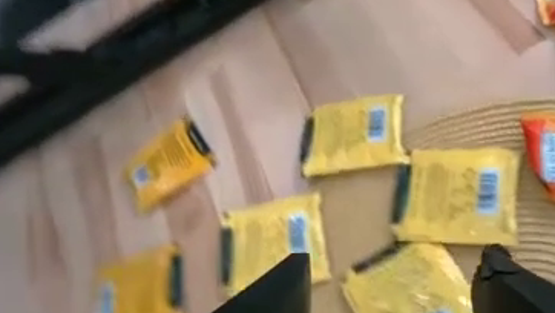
1. Range to the point at x=551, y=164? I need it in cm. Round it. Don't use digits.
twenty-seven centimetres
2. the point at x=338, y=243 further than 70 centimetres from cam
Reply YES or NO.
NO
3. depth of the point at x=11, y=296
I need it in cm. Round it. Don't use digits.
forty-four centimetres
4. Estimate the camera's range to the point at x=334, y=22. I need it in cm. Round it. Don't use digits.
forty-three centimetres
5. At what distance from the camera does the point at x=177, y=310 appear? I need it in cm. Round it. Don't use digits.
thirty-five centimetres
6. Report the depth value at the point at x=253, y=191. I need it in cm. Round it. Don't use digits.
thirty-eight centimetres
7. Camera-to-point at x=249, y=126 range? I need it in cm. Round it. Don't use digits.
forty-one centimetres
